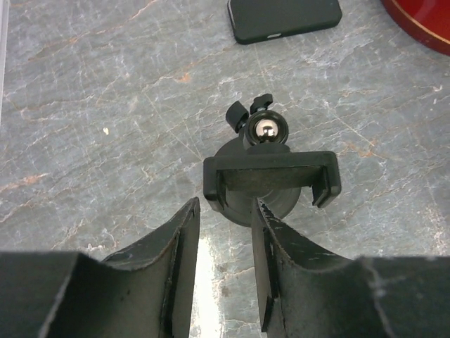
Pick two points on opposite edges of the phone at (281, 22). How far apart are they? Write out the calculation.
True size ≈ 14.6 cm
Edges: (231, 22), (338, 22)
Apparent size = 338 - 231 = 107 px
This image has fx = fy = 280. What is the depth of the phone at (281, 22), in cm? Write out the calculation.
Distance from the camera = focal length · true size / apparent size = 280 · 14.6 / 107 = 38.2 cm
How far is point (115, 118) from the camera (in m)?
0.367
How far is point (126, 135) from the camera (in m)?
0.361
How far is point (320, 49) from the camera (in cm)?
37.5
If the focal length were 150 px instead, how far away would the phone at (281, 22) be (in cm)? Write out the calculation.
Distance from the camera = focal length · true size / apparent size = 150 · 14.6 / 107 = 20.5 cm
